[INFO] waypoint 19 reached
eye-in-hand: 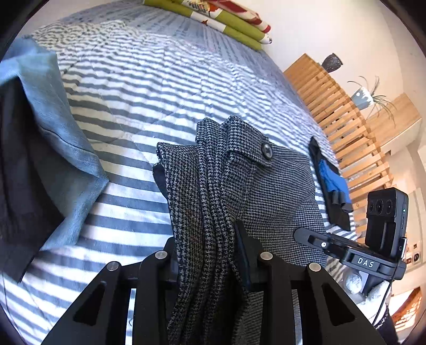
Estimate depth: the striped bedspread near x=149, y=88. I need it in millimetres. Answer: 207
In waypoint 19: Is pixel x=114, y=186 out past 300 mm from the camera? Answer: No
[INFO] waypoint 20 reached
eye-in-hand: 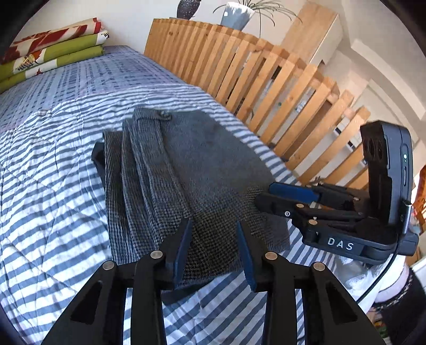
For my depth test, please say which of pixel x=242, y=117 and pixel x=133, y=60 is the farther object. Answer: pixel x=133, y=60
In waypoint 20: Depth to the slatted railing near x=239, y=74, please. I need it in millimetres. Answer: 408
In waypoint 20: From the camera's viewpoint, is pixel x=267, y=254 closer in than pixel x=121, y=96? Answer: Yes
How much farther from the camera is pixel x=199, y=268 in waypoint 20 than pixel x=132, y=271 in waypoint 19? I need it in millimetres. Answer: 49
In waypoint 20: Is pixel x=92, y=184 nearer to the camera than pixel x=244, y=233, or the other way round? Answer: pixel x=244, y=233
